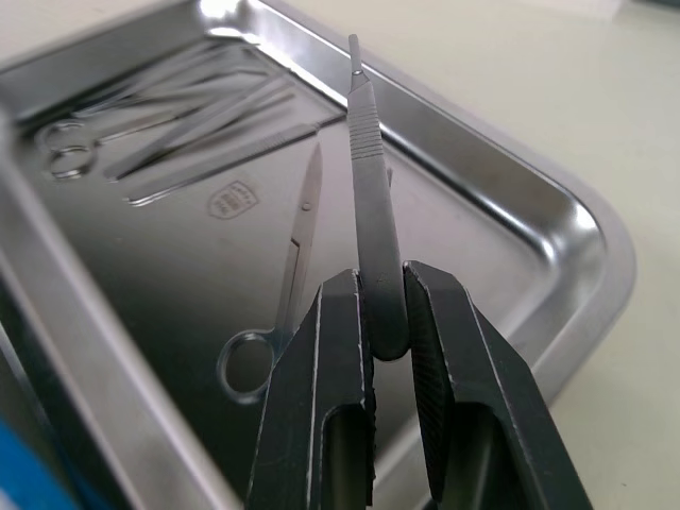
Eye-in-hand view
- Report the depth value at the slim dark-grey ribbed metal handle at column 367, row 159.
- 0.116 metres
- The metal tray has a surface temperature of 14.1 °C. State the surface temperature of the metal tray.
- The surface temperature of the metal tray is 14.1 °C.
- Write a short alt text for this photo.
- A gripper holds a metal scalpel handle over a tray of surgical instruments.
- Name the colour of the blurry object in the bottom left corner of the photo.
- Bright blue
- Determine whether point column 593, row 199 is located at a distance greater than 0.07 metres from the camera.
- yes
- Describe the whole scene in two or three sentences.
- A dark two-fingered gripper holds a slim metal scalpel handle above a shiny metal tray. Scissors and several other metal instruments lie in the tray, which rests on a pale surface.
